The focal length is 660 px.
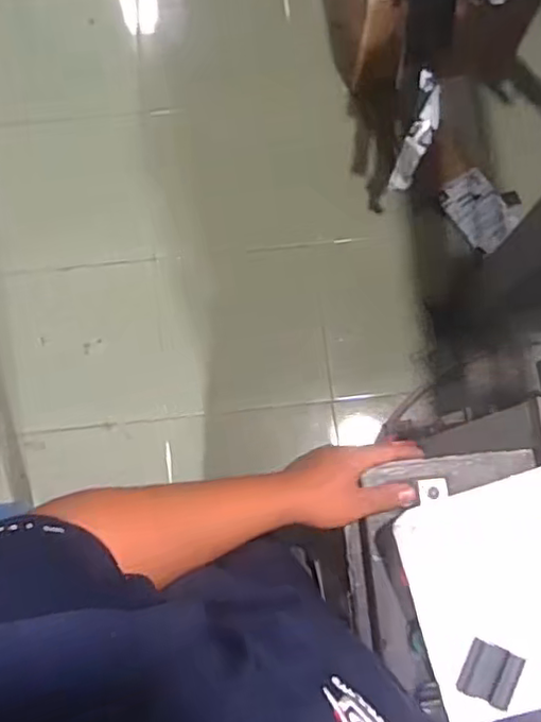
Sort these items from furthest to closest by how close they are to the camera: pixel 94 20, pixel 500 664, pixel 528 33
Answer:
pixel 94 20 → pixel 528 33 → pixel 500 664

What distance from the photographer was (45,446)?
5.381 feet

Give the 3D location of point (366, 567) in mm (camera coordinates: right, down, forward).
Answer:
(99, 213, 677)

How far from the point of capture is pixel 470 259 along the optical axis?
1.676 meters

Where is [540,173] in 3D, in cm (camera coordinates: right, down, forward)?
(69.7, -48.3, 170.6)

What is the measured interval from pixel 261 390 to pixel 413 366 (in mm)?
381

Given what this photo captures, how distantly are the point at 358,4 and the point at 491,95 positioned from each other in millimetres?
507

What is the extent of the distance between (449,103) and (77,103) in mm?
1021

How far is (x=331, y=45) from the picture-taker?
178.2 centimetres

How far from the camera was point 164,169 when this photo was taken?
174.1 centimetres

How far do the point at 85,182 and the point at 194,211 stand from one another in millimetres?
298

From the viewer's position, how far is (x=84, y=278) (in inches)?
66.96

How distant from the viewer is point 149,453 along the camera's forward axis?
64.29 inches

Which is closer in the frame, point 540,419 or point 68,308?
point 540,419

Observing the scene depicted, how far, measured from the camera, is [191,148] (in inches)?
68.96

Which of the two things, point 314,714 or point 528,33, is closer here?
point 314,714

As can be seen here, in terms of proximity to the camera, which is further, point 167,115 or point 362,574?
point 167,115

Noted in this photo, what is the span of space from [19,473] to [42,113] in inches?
37.28

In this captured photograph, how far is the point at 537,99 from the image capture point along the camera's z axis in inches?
69.34

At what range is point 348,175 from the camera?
1.748 m

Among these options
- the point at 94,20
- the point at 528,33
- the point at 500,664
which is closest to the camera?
the point at 500,664

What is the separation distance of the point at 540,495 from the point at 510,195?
1.251 meters

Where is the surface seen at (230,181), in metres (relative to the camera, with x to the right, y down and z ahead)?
(-0.103, -0.469, 1.748)
